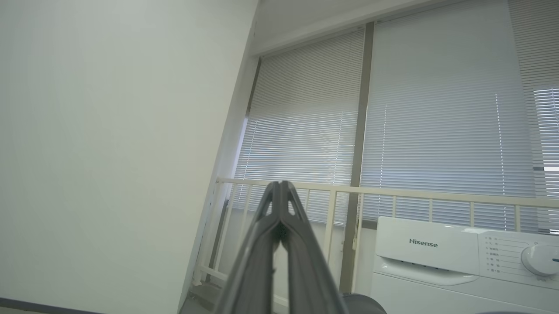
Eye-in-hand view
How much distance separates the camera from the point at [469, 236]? Approx. 43.7 cm
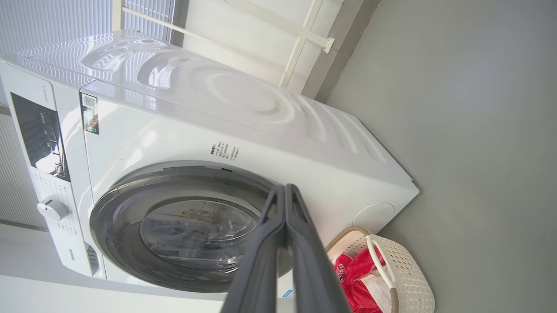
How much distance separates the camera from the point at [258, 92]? Approx. 65.3 cm
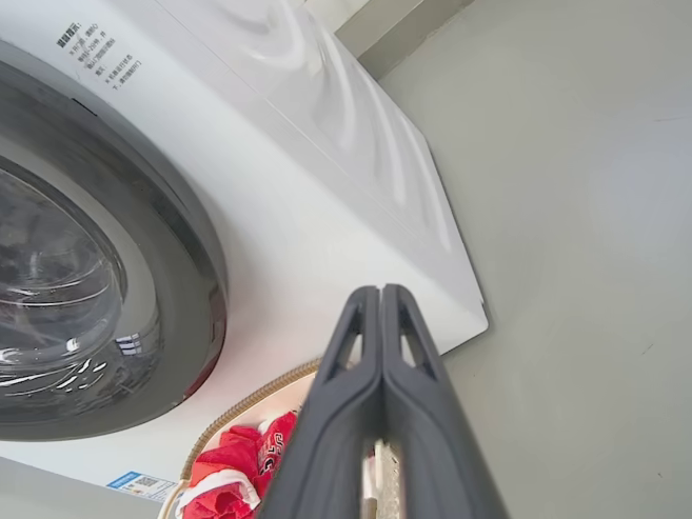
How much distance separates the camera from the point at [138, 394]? Approx. 57.2 cm
